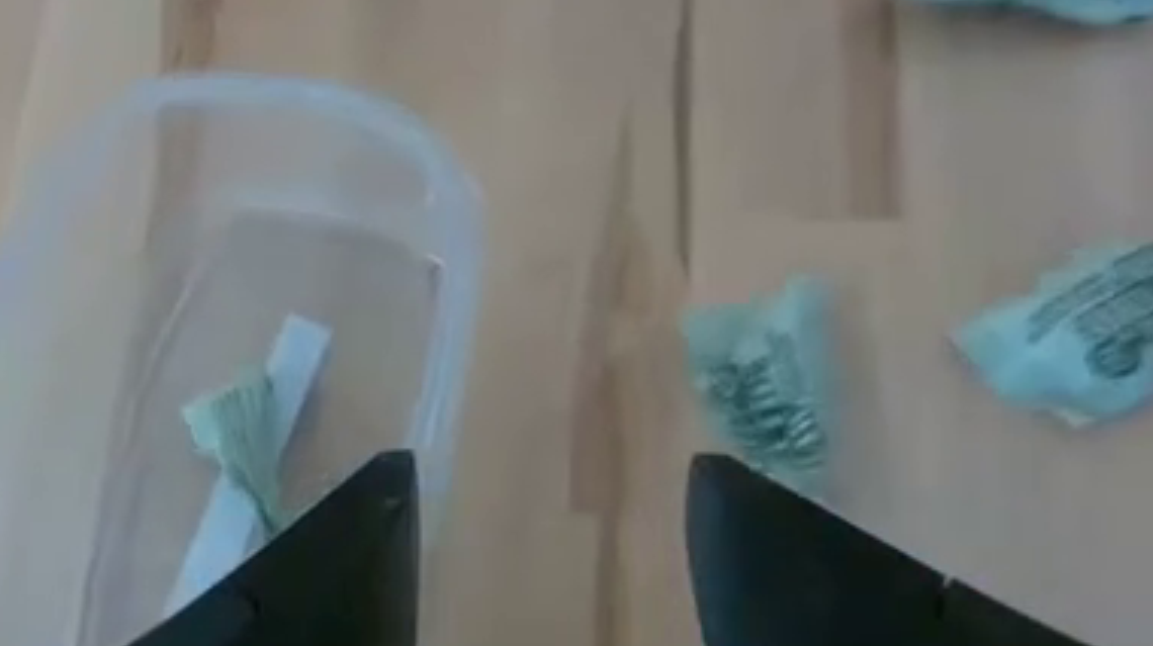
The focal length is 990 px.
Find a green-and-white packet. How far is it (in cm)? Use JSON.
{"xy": [757, 344], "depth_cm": 19.5}
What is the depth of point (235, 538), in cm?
21.3
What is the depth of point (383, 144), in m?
0.233
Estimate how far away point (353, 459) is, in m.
0.213
